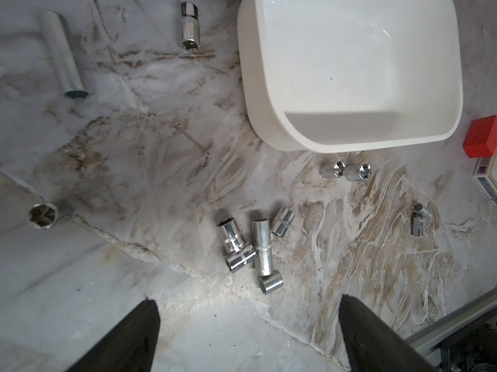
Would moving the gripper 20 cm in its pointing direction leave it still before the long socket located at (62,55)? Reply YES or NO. NO
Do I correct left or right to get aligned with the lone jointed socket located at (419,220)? Going by the photo, right.
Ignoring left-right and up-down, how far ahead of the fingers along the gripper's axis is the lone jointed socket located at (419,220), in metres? 0.182 m forward.
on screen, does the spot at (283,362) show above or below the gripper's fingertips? The spot at (283,362) appears below the gripper's fingertips in the camera image.
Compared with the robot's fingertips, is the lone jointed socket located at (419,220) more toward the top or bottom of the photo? The lone jointed socket located at (419,220) is closer to the top edge than the robot's fingertips.
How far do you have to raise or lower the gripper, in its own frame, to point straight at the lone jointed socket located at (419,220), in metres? The TCP, moving up or down in the gripper frame to center on the lone jointed socket located at (419,220), needs to go 0.083 m down.
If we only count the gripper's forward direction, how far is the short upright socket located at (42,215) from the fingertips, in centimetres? The short upright socket located at (42,215) is 4.7 cm ahead.
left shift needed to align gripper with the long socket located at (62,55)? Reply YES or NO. YES
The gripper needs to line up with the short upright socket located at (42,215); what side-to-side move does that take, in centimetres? 12.4 cm left, roughly.
